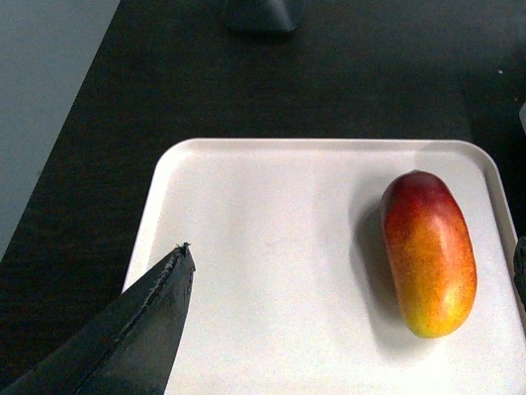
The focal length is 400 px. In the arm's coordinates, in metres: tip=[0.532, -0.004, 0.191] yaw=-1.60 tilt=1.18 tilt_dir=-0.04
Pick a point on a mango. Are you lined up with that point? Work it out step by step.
Mango: pixel (428, 252)
Going straight down, the gripper lands at: (329, 385)
Offset right in the picture ≈ 0.067 m
Offset up in the picture ≈ 0.067 m
Picture right, in the arm's axes = (cos(yaw), sin(yaw)) = (cos(-1.60), sin(-1.60)) = (-0.029, -1.000)
Picture up, in the arm's axes = (-sin(yaw), cos(yaw)) = (1.000, -0.029)
Move = offset right · picture right + offset up · picture up = 0.067 · (-0.029, -1.000) + 0.067 · (1.000, -0.029) = (0.065, -0.069) m
Goal = tip + move = (0.532, -0.004) + (0.065, -0.069) = (0.597, -0.073) m
Length of the move = √(0.065² + (-0.069)²) = 0.095 m
Lined up (within 0.02 m)? 0.095 ≥ 0.02, so no
